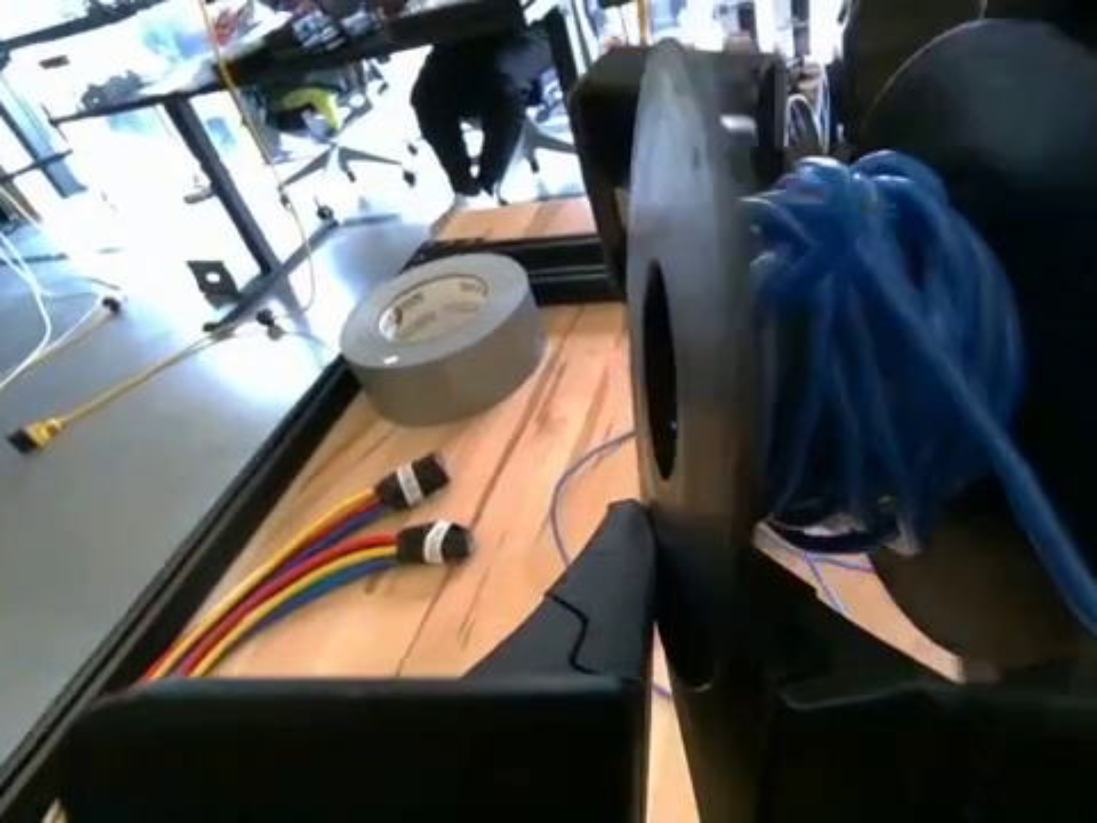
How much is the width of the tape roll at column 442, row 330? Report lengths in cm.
12.6 cm

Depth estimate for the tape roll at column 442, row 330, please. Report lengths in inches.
19.8 in

